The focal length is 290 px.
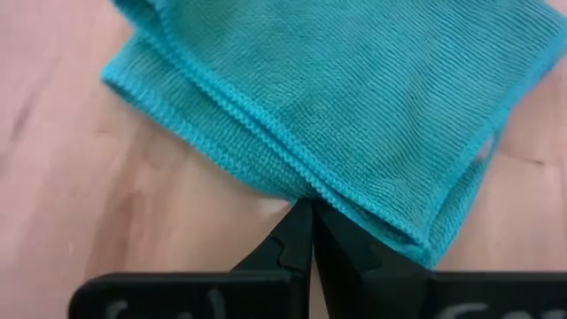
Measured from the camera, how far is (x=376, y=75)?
0.342ft

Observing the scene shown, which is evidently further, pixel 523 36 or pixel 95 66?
pixel 523 36

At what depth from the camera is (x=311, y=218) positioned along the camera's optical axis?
88 millimetres

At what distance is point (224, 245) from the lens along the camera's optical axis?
0.089 meters

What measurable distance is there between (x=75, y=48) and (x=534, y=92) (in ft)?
0.605

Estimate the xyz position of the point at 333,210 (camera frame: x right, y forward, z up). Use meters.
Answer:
(0.016, 0.095, -0.016)

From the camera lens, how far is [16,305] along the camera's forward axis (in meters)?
0.078

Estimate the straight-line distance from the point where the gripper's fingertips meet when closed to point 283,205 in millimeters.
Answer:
18

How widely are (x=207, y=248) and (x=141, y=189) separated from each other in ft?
0.089

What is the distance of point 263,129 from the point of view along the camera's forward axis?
95 millimetres

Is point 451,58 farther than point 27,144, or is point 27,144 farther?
point 451,58

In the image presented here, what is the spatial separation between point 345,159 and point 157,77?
6.7cm

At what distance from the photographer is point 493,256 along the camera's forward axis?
108 millimetres

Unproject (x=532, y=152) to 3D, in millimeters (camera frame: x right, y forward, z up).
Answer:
(110, 126, 4)

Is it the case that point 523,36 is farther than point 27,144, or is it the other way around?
point 523,36

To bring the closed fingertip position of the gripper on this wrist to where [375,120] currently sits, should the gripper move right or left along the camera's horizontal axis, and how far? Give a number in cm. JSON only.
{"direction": "right", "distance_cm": 2.1}

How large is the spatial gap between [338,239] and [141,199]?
0.059 metres

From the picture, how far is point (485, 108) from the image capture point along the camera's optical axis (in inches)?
4.19

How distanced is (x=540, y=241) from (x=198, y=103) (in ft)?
0.466

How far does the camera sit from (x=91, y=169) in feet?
0.276

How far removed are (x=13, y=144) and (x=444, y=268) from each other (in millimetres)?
142

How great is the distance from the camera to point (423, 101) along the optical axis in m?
0.105

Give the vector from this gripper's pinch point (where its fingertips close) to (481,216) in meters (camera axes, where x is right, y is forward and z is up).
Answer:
(0.066, 0.000, -0.002)

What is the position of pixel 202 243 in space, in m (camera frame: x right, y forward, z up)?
(-0.026, 0.088, -0.025)
